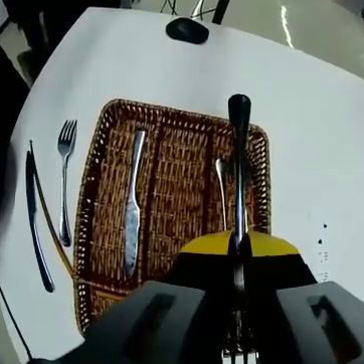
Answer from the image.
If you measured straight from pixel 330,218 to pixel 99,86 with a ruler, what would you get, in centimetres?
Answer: 50.0
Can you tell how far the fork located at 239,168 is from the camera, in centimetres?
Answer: 14.3
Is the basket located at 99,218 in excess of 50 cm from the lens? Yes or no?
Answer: No.
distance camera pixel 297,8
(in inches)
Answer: 72.5
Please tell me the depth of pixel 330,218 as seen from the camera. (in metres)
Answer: 0.329
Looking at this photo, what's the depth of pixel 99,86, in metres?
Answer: 0.347
